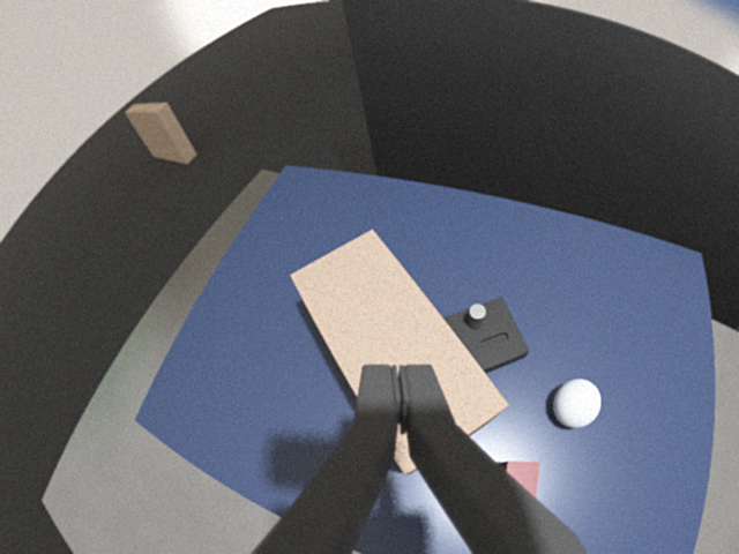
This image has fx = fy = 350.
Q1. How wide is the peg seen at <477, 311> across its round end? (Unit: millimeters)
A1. 14 millimetres

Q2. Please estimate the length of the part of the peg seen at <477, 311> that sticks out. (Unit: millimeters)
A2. 24 millimetres

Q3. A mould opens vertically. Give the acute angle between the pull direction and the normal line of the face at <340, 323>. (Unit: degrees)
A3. 0 deg

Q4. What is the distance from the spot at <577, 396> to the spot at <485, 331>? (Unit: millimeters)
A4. 103 millimetres

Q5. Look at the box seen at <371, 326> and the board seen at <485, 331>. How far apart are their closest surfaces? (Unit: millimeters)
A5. 5 millimetres

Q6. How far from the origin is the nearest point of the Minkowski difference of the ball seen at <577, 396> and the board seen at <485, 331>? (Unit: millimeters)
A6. 44 millimetres

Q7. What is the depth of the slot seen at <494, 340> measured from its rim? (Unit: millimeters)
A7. 5 millimetres

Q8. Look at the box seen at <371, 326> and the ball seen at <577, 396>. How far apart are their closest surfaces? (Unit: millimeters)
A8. 56 millimetres

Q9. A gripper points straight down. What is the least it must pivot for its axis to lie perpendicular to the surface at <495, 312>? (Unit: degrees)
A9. 0 deg

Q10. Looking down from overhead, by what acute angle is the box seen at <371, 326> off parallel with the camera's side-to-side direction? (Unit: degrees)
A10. 60 deg

